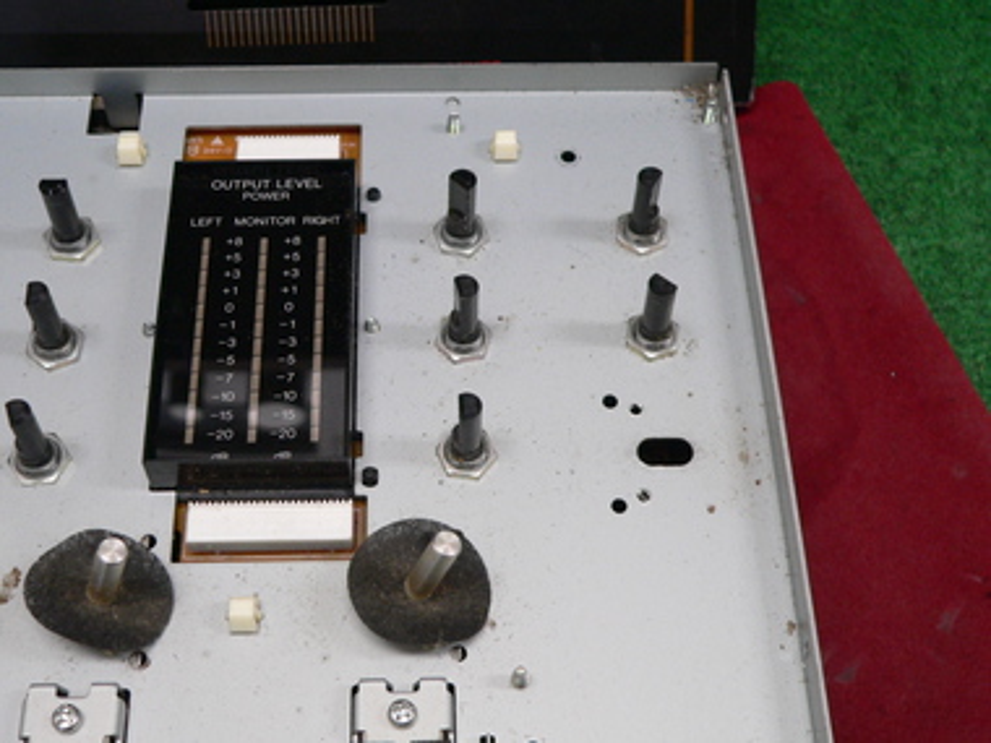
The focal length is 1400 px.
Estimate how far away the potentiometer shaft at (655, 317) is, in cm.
30.4
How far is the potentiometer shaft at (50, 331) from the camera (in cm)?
29.9
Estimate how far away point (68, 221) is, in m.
0.31
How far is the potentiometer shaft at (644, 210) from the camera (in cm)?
31.8
